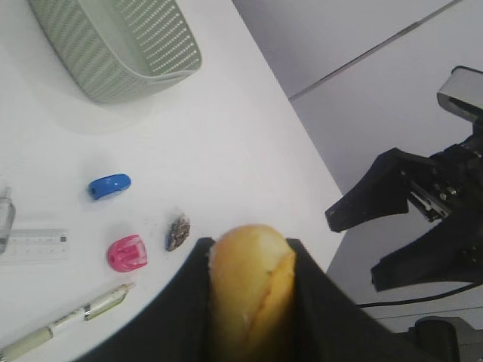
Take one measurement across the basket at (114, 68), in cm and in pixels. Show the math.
True size ≈ 17.4 cm
Opposite edges: (55, 52), (199, 52)
Apparent size = 199 − 55 = 144 px
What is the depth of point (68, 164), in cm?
40.4
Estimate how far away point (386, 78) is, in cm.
85.7
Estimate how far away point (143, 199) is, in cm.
45.8
